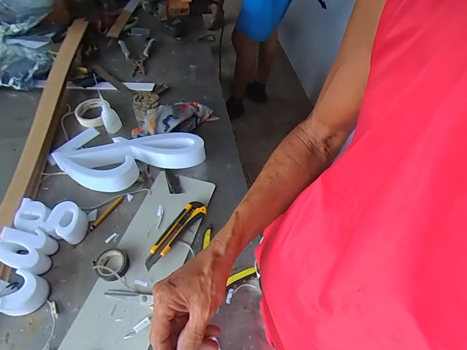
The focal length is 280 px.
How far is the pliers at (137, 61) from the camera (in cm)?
93.1
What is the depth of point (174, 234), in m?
0.548
